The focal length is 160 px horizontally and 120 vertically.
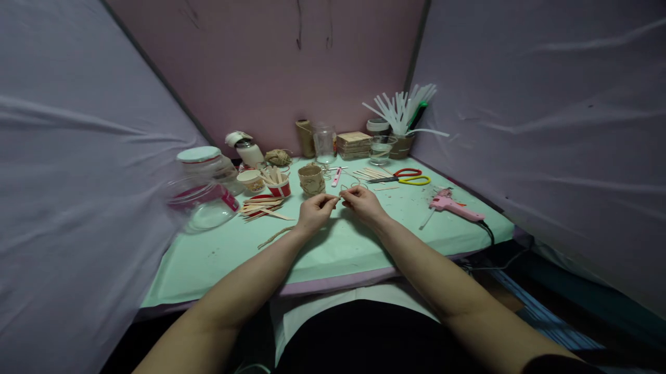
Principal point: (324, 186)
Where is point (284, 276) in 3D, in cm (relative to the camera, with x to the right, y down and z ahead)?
(-7.2, 21.6, 29.7)

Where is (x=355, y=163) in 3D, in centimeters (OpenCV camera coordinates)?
(12.2, -12.5, 65.5)

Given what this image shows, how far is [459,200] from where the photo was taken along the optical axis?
0.442m

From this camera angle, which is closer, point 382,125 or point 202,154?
point 202,154

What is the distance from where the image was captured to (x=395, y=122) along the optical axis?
22.85 inches

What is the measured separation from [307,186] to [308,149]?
1.033 feet

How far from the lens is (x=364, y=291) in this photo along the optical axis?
31.1 centimetres

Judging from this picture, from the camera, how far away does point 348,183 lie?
53.8 centimetres

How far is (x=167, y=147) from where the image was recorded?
433 mm

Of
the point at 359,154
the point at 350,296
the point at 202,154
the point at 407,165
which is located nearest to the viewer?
the point at 350,296

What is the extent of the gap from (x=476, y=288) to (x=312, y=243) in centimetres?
28.3

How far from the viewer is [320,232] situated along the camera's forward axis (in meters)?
0.383

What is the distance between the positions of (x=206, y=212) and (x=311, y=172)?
1.129 feet

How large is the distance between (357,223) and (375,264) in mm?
115

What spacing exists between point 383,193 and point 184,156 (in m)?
0.551

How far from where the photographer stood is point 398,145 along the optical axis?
618 millimetres

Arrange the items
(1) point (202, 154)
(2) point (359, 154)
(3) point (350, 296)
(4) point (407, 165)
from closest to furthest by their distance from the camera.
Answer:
(3) point (350, 296), (1) point (202, 154), (4) point (407, 165), (2) point (359, 154)

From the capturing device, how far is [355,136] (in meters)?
0.643

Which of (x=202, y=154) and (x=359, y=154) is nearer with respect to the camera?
(x=202, y=154)

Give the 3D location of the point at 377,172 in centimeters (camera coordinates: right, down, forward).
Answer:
(18.5, -6.8, 58.0)

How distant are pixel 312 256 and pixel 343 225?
11.2 cm

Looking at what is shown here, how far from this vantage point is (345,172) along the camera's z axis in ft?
1.932
